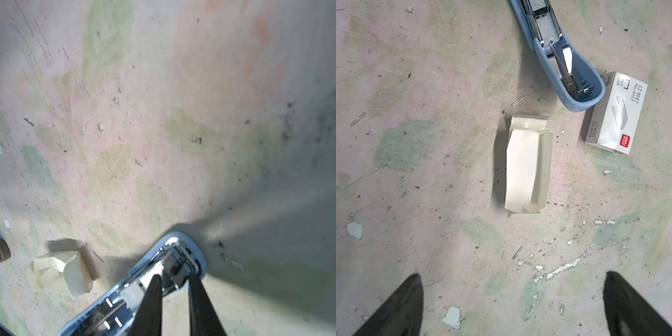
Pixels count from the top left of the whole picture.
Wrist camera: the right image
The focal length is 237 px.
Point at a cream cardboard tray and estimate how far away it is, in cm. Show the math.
Pixel: (526, 168)
Edge pixels: (506, 163), (551, 166)
Apparent span = sqrt((551 - 506)^2 + (166 - 163)^2) = 45 px
True span: about 3.5 cm
Depth = focal length * true span / apparent span = 237 * 3.5 / 45 = 18.4 cm
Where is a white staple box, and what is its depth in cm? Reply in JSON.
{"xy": [614, 113], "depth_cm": 18.2}
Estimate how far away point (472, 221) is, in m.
0.18
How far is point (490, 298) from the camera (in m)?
0.19
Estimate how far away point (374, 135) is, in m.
0.16
